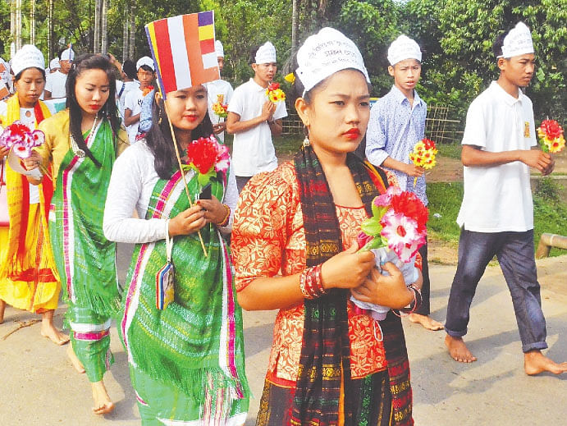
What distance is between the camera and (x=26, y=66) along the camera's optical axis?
4.93 meters

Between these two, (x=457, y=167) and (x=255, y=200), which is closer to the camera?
(x=255, y=200)

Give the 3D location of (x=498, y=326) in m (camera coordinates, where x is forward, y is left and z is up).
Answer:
(5.25, -1.73, -0.91)

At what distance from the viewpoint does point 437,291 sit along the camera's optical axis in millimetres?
6078

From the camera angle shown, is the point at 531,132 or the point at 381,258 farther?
the point at 531,132

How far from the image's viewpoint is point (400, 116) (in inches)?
200

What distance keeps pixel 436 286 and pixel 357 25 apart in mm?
12717

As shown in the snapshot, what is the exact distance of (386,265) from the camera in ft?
6.09

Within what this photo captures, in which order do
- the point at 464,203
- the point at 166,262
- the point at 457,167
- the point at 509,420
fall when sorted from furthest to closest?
the point at 457,167, the point at 464,203, the point at 509,420, the point at 166,262

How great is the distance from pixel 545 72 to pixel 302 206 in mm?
16704

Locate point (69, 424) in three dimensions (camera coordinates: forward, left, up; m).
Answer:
(3.60, 1.18, -1.17)

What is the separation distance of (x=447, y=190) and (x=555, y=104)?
8616mm

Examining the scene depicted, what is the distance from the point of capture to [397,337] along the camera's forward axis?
2.06m

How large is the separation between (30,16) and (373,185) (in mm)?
20889

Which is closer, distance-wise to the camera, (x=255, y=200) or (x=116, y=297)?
(x=255, y=200)

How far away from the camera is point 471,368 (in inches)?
173

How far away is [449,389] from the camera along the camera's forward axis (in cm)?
408

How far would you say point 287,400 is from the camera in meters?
2.01

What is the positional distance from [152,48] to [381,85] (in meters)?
16.2

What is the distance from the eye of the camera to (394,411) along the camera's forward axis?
6.69 feet

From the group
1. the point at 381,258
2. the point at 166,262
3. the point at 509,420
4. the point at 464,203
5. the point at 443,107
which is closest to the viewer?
the point at 381,258

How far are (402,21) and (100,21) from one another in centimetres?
932

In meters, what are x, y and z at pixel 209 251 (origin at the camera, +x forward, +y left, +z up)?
(3.02, 0.34, -0.18)
